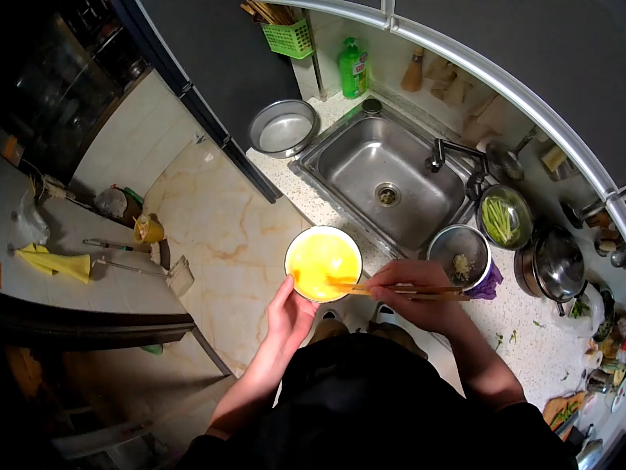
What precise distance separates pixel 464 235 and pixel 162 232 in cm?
207.1

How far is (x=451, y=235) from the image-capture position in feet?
2.227

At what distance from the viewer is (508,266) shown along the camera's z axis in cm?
61.6

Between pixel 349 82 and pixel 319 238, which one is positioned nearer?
pixel 319 238

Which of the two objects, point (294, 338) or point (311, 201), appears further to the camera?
point (311, 201)

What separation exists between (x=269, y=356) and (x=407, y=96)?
93.2cm

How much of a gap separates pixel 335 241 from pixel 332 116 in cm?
69.3

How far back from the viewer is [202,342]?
60.13 inches

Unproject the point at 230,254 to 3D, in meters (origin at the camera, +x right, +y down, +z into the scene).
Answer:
(-0.579, 0.138, 1.625)

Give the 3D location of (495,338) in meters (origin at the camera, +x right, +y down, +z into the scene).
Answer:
(0.580, 0.354, 0.571)

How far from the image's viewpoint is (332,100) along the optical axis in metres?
0.901

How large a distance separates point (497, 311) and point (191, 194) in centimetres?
218.6

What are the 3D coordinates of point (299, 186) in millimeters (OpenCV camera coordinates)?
(-49, -169, 831)

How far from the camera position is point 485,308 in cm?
60.2

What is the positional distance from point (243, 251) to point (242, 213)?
27.4 centimetres

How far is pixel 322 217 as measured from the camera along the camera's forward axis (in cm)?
78.3

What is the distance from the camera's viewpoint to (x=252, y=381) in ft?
1.131

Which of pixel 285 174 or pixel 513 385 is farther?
pixel 285 174

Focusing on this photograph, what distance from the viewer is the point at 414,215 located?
0.912 meters

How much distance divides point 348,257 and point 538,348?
84.8 centimetres

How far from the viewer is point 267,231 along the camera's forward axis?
65.71 inches
